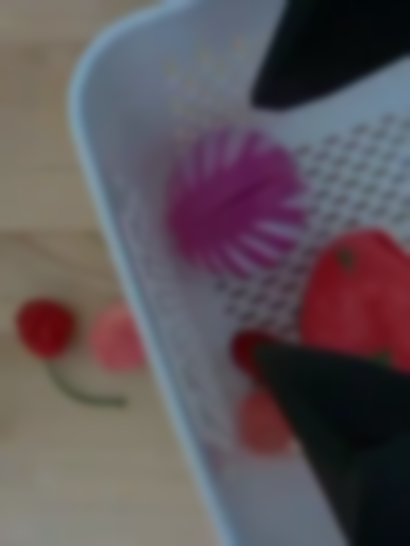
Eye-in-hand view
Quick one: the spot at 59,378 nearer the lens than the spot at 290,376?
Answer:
no
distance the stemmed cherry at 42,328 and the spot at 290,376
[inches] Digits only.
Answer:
4.6
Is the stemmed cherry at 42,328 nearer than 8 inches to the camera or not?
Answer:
yes
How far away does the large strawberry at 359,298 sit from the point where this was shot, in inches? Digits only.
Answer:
6.1
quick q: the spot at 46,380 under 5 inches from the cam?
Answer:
no
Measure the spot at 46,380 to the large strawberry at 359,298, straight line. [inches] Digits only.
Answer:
5.4
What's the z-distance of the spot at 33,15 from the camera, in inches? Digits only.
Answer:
7.5
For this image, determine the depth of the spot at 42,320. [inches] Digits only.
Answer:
6.5
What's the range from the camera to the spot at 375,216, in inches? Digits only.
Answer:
7.0
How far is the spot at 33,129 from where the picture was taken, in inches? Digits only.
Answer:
7.4
